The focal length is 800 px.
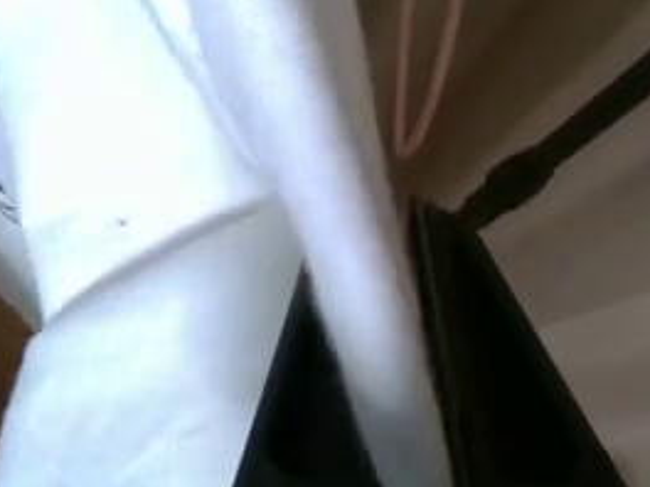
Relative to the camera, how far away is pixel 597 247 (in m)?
0.887

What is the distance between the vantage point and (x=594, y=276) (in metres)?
0.909

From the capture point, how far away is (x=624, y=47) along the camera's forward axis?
2.196 ft

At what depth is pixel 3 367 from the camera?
1186 mm

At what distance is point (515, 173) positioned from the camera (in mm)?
527

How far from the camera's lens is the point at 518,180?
52.8cm
